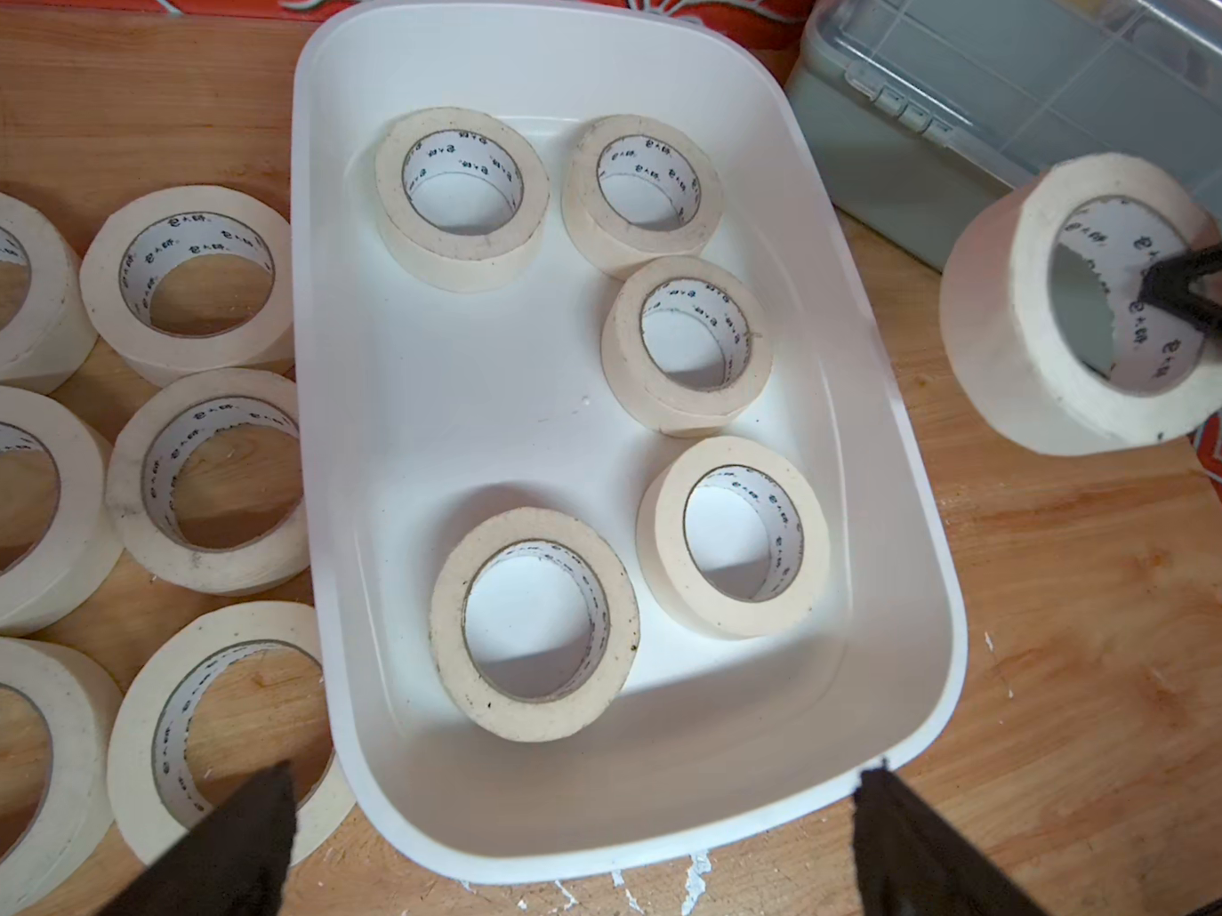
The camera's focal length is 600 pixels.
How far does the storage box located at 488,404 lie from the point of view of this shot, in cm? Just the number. 39.4
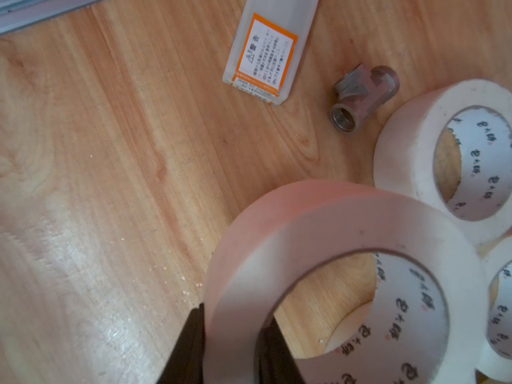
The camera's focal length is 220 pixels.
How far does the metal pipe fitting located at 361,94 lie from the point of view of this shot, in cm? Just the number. 16.3
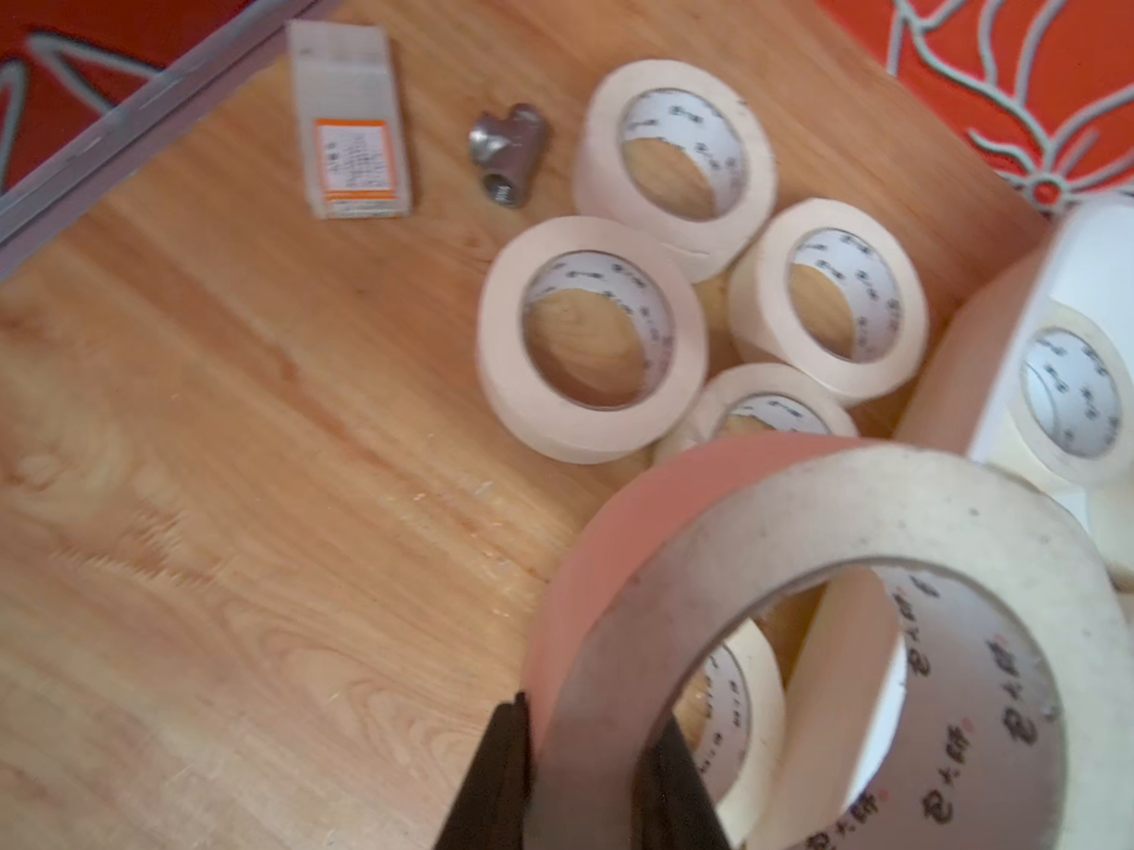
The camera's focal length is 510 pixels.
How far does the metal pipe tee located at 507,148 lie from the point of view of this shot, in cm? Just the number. 27.7
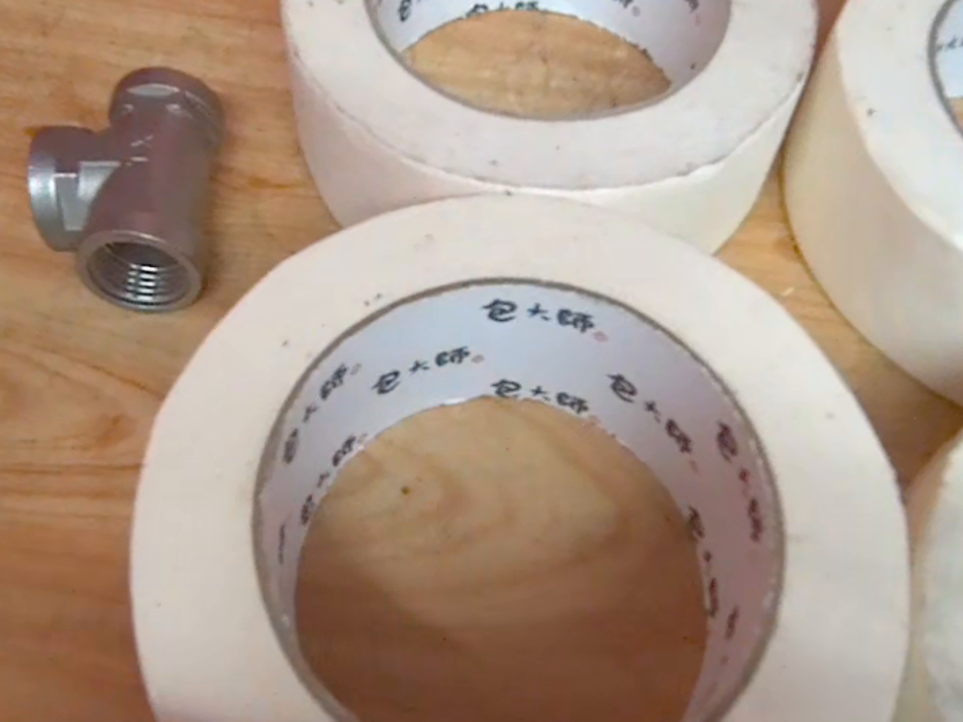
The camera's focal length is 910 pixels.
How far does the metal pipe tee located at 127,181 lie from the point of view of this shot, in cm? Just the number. 19.0
